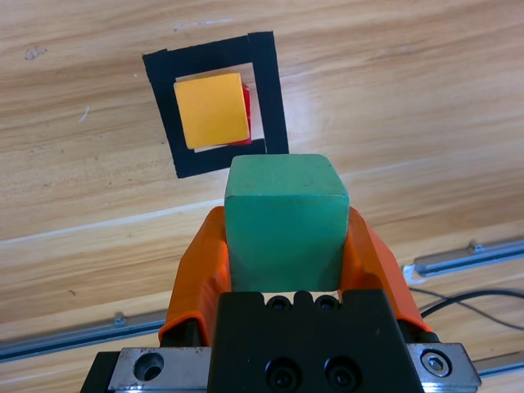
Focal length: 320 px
**nearer the camera? the yellow cube @ x=211, y=108 or the green cube @ x=285, y=221
[A] the green cube
[B] the yellow cube**
A

**open gripper how much for the yellow cube @ x=211, y=108 in centimeters? Round it.**
4 cm

**So how far is the yellow cube @ x=211, y=108 from the green cube @ x=285, y=221?
[A] 11 cm
[B] 5 cm**
A

